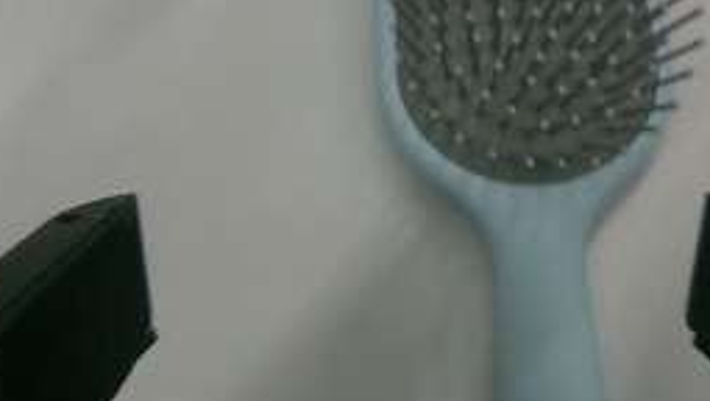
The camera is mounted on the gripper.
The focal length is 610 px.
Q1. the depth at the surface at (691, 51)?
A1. 6.3 in.

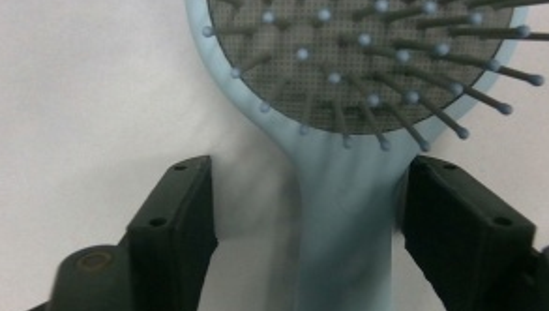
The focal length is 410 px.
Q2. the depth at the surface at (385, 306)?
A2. 3.5 in.

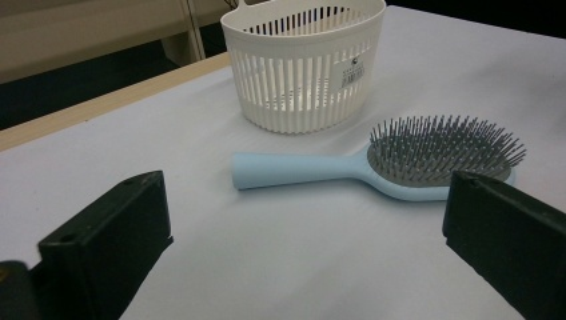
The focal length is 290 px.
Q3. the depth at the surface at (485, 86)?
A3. 14.2 in.

